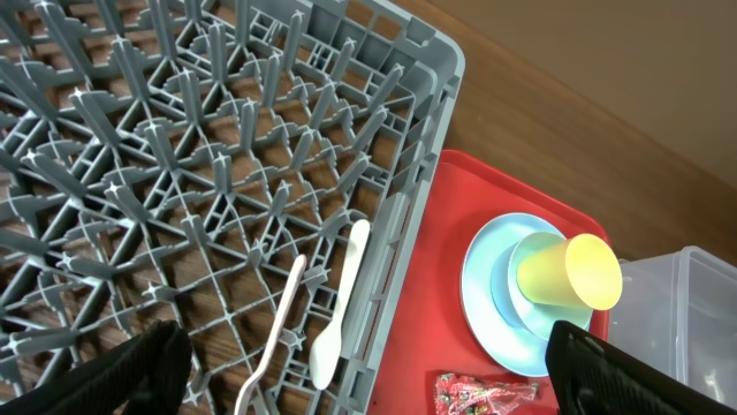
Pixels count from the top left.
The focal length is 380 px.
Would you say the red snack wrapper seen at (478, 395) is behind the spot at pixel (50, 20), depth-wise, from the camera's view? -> Yes.
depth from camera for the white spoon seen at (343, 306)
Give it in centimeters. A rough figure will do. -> 34 centimeters.
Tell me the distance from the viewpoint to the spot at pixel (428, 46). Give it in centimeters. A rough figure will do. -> 39 centimeters.
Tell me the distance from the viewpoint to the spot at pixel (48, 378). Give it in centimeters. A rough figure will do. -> 27 centimeters.
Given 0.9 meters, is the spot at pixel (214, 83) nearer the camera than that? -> Yes.
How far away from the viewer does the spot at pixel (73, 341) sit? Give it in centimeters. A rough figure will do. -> 28 centimeters.
